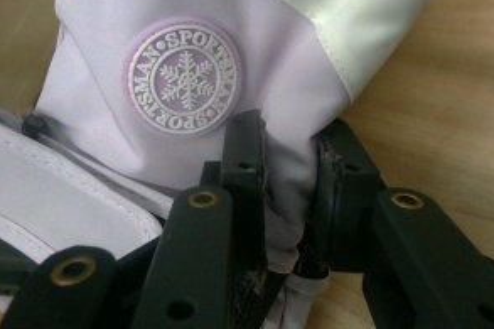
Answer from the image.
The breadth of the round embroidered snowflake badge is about 1.0 inches.
